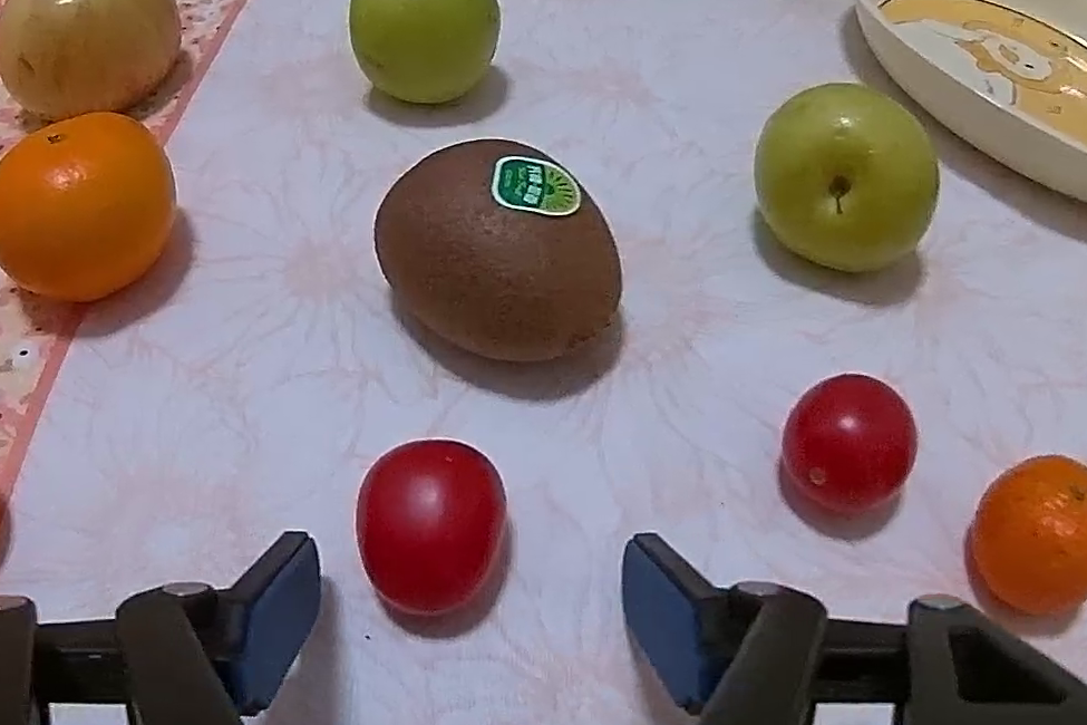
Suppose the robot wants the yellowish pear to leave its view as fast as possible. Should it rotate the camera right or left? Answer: Right.
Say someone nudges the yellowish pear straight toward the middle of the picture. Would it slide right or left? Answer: Right.
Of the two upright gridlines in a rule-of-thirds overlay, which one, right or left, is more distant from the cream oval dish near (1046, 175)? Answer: Left.
